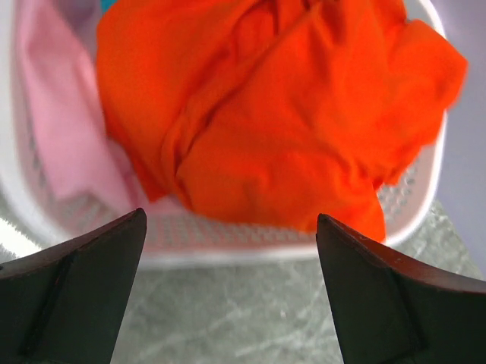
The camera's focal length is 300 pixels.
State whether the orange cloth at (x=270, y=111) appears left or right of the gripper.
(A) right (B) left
A
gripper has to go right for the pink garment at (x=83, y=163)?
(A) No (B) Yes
A
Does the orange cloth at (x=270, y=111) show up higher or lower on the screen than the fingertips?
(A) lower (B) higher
B
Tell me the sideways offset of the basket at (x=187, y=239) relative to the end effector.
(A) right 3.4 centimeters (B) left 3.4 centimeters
B
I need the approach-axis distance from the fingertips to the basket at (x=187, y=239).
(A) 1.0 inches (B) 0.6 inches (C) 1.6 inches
A
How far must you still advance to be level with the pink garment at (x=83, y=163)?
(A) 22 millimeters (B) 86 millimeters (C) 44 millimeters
C
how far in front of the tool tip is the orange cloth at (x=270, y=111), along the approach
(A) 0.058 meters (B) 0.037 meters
A
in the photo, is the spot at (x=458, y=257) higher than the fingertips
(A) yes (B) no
B
